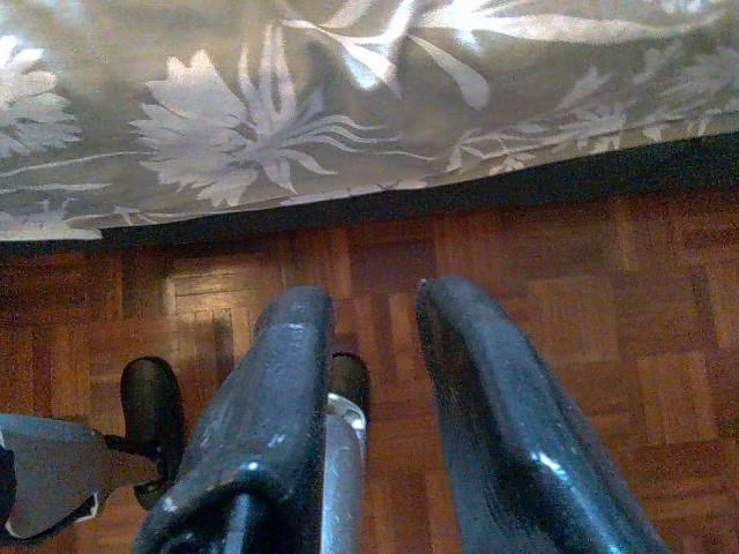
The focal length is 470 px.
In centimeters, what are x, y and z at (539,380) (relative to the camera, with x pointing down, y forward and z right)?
(1.5, 6.2, 2.4)

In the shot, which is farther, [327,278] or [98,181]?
[327,278]

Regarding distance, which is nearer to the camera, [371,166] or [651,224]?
[371,166]

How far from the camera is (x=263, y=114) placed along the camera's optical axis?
36.0 cm

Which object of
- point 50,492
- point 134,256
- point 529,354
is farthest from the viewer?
point 134,256

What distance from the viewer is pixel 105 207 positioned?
1.576 ft

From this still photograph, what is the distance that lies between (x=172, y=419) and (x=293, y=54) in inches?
21.47

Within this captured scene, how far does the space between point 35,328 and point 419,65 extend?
66.4cm

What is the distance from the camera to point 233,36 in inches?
11.23

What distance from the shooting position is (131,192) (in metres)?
0.451

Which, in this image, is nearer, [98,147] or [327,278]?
[98,147]

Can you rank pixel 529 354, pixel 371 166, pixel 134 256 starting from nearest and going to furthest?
pixel 529 354 < pixel 371 166 < pixel 134 256

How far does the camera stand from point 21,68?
0.936 feet

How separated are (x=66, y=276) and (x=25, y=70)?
0.470 meters

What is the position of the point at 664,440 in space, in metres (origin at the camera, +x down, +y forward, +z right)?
(0.260, 0.696, 0.456)

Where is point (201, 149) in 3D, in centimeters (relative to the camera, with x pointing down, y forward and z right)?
(-10.2, 39.7, -13.9)

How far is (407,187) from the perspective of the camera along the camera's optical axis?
1.819 ft

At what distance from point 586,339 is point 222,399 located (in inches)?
28.91

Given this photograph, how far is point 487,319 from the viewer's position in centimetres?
7.5

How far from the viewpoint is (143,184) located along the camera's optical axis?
439 mm

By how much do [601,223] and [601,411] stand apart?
28.5 cm

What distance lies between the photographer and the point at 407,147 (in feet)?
1.438

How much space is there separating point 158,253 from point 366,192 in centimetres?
33.3
